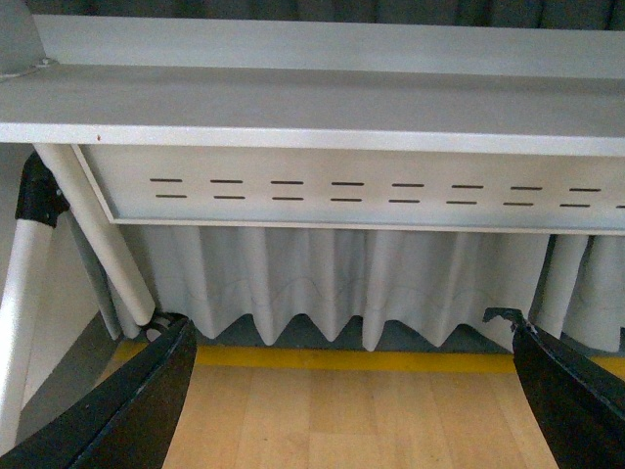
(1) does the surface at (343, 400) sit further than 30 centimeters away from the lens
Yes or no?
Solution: yes
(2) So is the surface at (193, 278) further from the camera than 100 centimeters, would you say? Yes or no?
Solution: no
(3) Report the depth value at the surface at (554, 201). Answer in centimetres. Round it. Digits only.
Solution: 59
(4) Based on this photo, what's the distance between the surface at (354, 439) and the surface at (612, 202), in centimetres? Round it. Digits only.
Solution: 56
